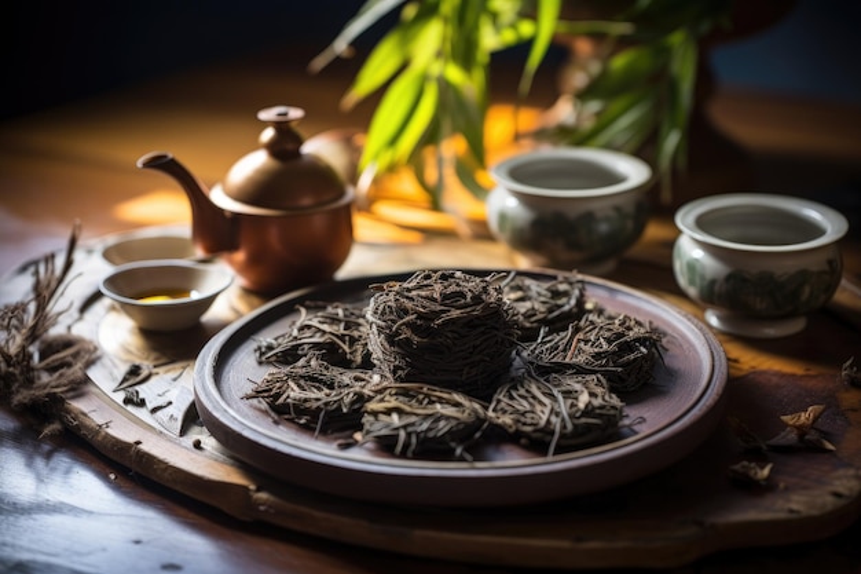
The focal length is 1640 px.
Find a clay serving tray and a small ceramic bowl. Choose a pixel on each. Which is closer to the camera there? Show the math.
Clay serving tray: at (491, 465), depth ≈ 74.3 cm
Small ceramic bowl: at (758, 260), depth ≈ 91.4 cm
Comparison: 74.3 < 91.4
Closer to the camera: clay serving tray
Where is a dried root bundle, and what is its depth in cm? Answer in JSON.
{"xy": [443, 332], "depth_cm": 79.9}
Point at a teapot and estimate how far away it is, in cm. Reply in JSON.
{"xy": [270, 211], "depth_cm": 96.9}
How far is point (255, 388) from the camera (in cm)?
82.3
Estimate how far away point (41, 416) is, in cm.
85.7
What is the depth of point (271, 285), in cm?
99.9
